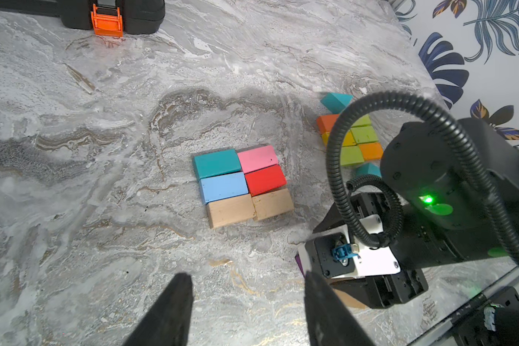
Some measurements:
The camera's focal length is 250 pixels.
### How far does the blue block at (226, 186) lie from the point of view of this shot?
1. 326 mm
2. 628 mm
1. 326 mm

### Tell me the distance from the viewpoint to the teal block at (219, 162).
1. 335 mm
2. 161 mm
3. 112 mm
4. 232 mm
1. 335 mm

### Should the TCP slide left or right to align with the blue block at (226, 186)?
1. left
2. right
1. left

### Could you tell me how far to the left or right the teal block at (219, 162) is from the fingers?
1. left: 41 mm
2. right: 41 mm
1. left: 41 mm

